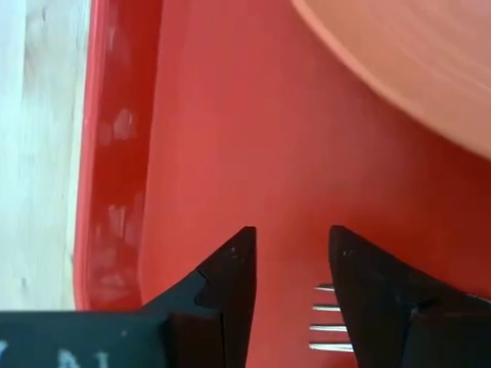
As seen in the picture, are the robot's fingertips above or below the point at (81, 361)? Above.
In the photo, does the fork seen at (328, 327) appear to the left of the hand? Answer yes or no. No.
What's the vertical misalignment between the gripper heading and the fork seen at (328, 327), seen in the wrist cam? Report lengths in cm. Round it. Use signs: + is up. -4
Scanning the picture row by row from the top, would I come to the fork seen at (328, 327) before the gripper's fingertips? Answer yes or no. No.
